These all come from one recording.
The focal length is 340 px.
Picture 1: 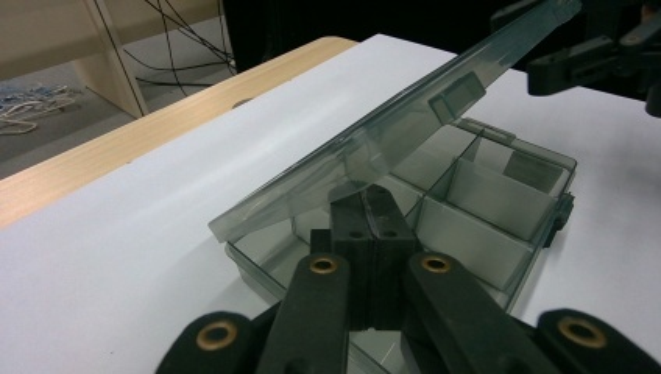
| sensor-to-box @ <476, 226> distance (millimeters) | 186 |
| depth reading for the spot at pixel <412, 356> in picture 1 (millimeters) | 72 |
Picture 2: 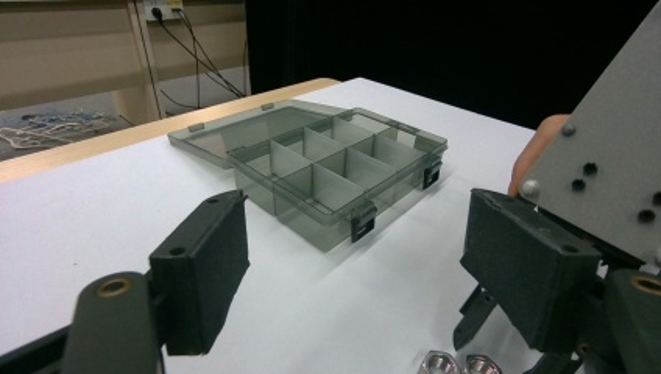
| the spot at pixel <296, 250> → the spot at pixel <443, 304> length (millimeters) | 119 |
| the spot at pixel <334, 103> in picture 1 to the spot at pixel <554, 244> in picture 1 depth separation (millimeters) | 134 |
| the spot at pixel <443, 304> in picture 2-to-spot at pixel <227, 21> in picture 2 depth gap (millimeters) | 1449 |
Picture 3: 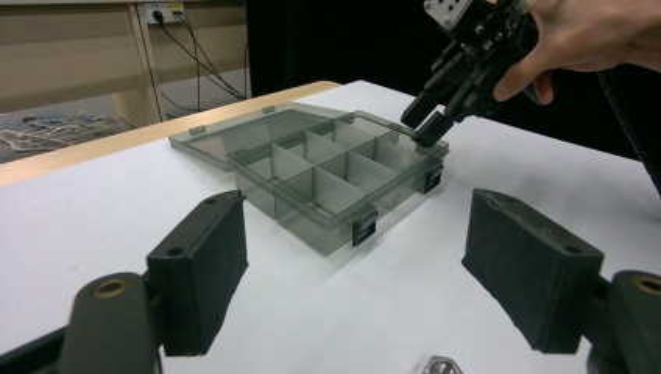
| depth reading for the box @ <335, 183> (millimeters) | 299 |
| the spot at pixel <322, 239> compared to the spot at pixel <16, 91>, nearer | spot at pixel <322, 239> |
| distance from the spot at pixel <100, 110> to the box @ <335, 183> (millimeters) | 2287 |
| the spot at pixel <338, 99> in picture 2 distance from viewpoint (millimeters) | 578 |
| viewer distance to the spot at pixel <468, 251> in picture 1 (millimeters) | 199 |
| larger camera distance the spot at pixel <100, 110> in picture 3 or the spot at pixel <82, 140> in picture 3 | spot at pixel <100, 110> in picture 3 |
